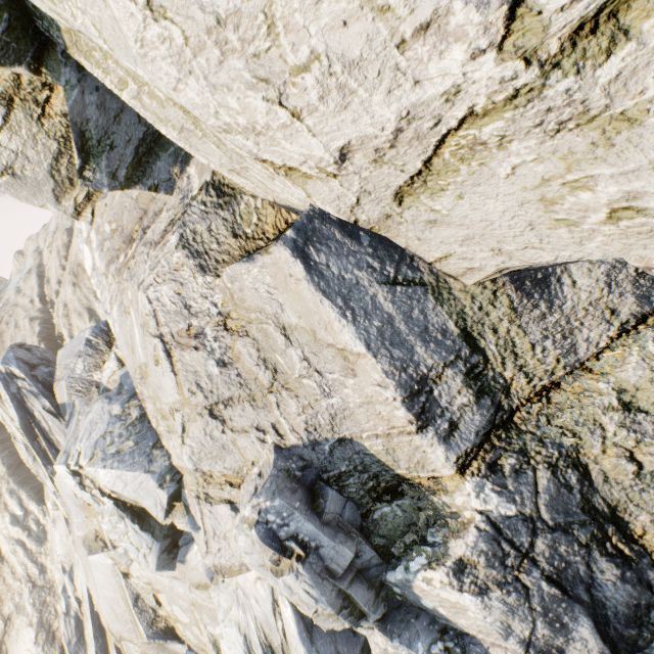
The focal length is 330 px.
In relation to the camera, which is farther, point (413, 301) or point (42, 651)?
point (42, 651)

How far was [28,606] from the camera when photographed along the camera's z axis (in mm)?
19234

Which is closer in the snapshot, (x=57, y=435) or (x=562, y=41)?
(x=562, y=41)

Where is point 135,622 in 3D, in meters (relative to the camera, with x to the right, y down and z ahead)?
(-7.88, 12.17, 13.45)

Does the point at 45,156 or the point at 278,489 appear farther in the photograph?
the point at 45,156

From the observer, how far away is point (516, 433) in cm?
596

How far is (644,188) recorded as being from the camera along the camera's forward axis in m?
3.01

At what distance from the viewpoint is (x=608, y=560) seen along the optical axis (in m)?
5.98

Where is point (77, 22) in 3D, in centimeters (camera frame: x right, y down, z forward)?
(-324, -395, 425)

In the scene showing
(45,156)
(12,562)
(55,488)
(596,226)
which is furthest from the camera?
(12,562)

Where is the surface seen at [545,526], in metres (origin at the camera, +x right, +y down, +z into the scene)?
(3.97, 3.64, 5.95)

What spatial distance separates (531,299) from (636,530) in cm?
474

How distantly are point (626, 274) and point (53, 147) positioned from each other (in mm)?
12319

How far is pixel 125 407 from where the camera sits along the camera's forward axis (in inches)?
432

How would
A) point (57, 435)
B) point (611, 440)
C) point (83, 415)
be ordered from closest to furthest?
point (611, 440)
point (83, 415)
point (57, 435)

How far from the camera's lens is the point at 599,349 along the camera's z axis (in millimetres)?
5367

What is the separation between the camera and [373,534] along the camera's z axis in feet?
24.5

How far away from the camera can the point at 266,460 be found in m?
7.80

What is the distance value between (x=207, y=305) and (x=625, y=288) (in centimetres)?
788

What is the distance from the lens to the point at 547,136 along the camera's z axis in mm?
3107

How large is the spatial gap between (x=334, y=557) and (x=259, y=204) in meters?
7.38

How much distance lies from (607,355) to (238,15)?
22.1 feet

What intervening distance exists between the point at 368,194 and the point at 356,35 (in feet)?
6.95
